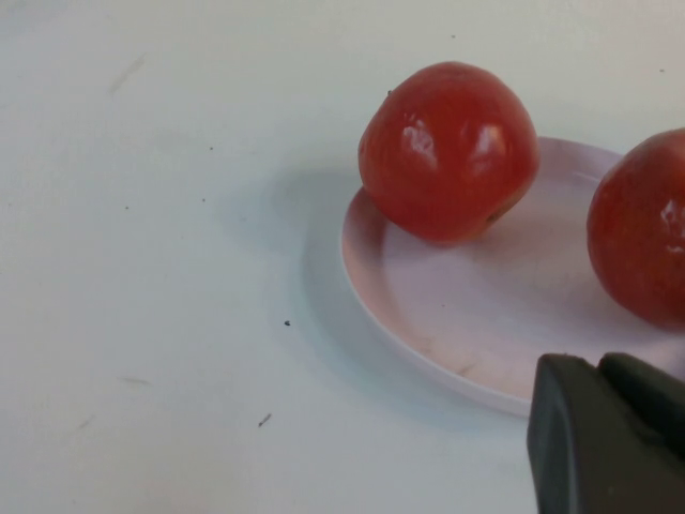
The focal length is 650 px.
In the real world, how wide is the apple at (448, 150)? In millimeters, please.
I'd estimate 77 millimeters.
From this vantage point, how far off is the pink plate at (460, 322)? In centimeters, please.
The camera is 28.7 centimeters from the pink plate at (460, 322).
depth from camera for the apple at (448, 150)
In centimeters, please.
Its depth is about 27.3 centimeters.
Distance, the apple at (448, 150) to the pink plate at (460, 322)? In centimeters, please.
Roughly 7.5 centimeters in a straight line.
